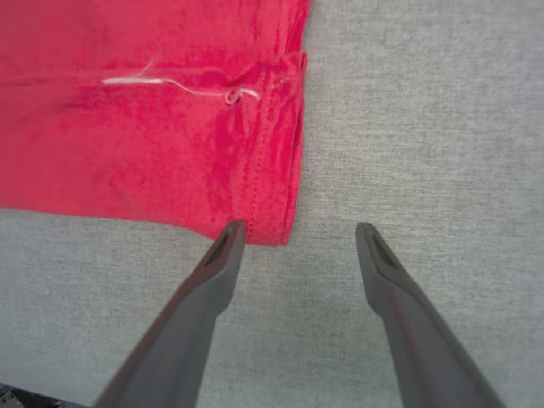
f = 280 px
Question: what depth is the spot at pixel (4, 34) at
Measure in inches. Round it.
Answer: 6 inches

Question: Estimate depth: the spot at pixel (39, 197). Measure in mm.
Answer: 144 millimetres

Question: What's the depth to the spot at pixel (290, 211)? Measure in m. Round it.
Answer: 0.12 metres

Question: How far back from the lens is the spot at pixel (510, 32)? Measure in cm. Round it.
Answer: 11 centimetres

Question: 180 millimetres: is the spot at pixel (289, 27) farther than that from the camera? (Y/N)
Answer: N

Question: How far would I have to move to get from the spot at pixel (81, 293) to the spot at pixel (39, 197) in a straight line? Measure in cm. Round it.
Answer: 5 centimetres

